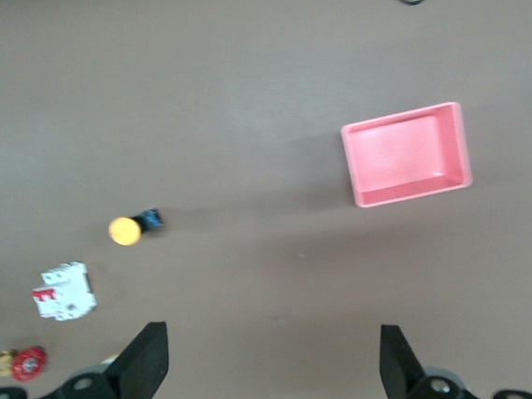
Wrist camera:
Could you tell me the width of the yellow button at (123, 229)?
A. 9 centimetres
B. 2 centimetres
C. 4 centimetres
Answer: C. 4 centimetres
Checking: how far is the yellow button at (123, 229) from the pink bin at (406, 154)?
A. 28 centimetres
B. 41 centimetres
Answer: B. 41 centimetres
